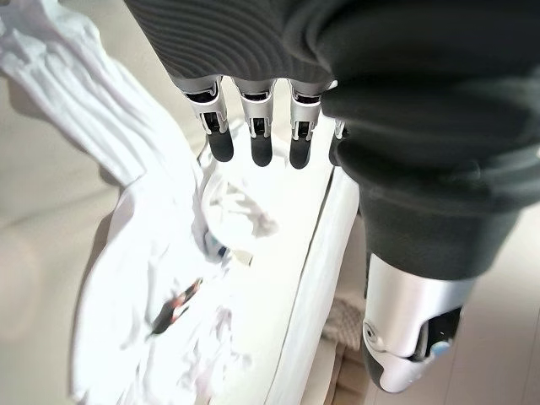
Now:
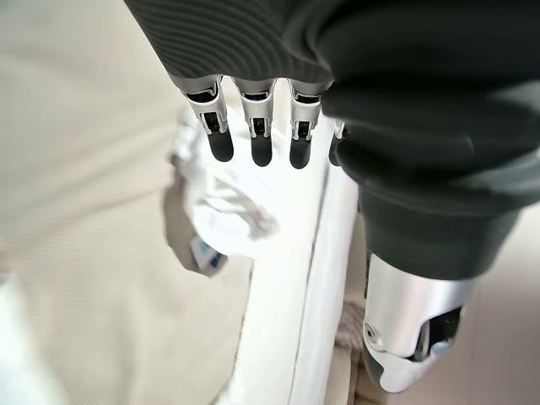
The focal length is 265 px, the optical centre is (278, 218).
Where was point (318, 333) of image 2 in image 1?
[306, 325]
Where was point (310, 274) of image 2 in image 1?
[304, 270]
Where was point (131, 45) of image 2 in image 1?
hidden
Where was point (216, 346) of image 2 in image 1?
[214, 324]
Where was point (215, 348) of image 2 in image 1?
[213, 326]
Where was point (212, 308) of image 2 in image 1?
[214, 292]
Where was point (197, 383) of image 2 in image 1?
[196, 353]
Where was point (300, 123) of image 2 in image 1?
on the gripper
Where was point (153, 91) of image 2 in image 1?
[185, 109]
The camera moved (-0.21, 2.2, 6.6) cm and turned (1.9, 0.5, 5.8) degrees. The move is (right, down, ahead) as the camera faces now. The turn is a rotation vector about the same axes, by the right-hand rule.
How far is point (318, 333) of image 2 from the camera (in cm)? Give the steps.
In image 1: (306, 325)
Lens distortion: small
Without the rotation = (306, 325) rotated by (-1.9, -0.5, -5.8) degrees = (315, 332)
Parallax in x = 315 − 318 = -3 px, too small to triangulate
Estimated depth ≈ 101.0 cm
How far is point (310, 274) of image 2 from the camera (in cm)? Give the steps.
In image 1: (304, 270)
Lens distortion: small
Without the rotation = (304, 270) rotated by (-1.9, -0.5, -5.8) degrees = (307, 276)
Parallax in x = 307 − 310 = -3 px, too small to triangulate
Estimated depth ≈ 96.6 cm
